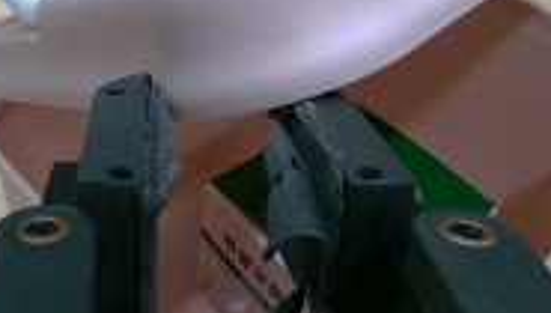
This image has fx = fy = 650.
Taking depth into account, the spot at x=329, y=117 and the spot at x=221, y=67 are 1.7 cm apart.
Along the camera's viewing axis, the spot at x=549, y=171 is 30.9 cm out.
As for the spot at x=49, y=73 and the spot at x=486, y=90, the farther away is the spot at x=486, y=90.
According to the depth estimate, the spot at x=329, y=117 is 9.1 cm from the camera.
